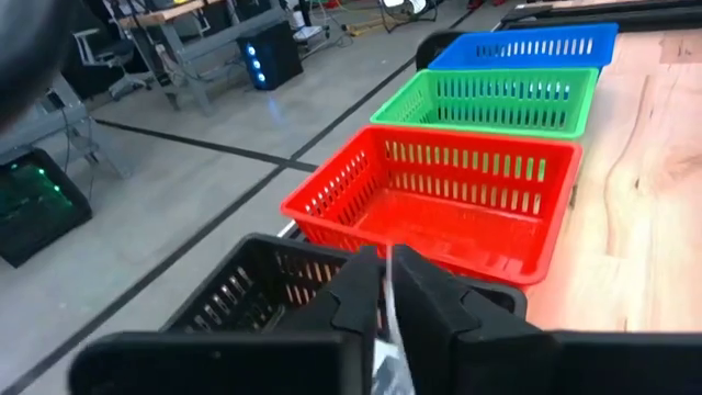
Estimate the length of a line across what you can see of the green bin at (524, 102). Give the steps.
Physical size: about 15.4 cm
Edge pixels: (385, 103), (590, 103)
Apparent size = 590 - 385 = 205 px
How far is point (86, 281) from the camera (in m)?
1.738
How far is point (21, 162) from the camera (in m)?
2.029
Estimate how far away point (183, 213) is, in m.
2.026
